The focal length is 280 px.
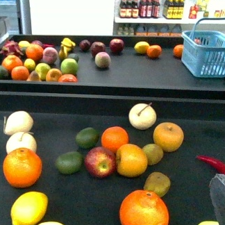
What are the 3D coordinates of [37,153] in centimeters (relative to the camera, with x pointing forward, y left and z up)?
(78.5, 22.0, -12.1)

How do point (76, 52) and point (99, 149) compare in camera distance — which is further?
point (76, 52)

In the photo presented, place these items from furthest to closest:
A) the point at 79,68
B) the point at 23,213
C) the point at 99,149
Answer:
the point at 79,68, the point at 99,149, the point at 23,213

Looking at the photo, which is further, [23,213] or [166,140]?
[166,140]

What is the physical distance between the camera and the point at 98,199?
2.139 ft

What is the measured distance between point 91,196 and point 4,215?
0.674ft

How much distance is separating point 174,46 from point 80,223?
1.45 meters

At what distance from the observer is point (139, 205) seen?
22.63 inches

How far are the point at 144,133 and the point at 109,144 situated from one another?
16.6 centimetres

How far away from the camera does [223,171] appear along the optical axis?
0.78 meters

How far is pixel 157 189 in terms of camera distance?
677 mm

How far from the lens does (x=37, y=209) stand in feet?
1.92

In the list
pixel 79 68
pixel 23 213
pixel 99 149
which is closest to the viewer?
pixel 23 213

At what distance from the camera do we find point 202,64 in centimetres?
139.1

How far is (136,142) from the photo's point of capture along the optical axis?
2.948 feet

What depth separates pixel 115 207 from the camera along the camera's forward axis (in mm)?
635

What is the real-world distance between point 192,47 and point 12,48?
0.95m

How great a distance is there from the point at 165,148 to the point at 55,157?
0.33 metres

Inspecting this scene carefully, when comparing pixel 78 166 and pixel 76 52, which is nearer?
pixel 78 166

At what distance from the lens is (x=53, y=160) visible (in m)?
0.76

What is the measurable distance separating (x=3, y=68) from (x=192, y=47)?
0.93 m

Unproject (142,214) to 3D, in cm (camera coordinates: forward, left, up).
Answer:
(56.6, -6.0, -20.8)

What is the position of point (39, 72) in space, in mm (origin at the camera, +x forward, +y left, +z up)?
(1261, 341, 186)
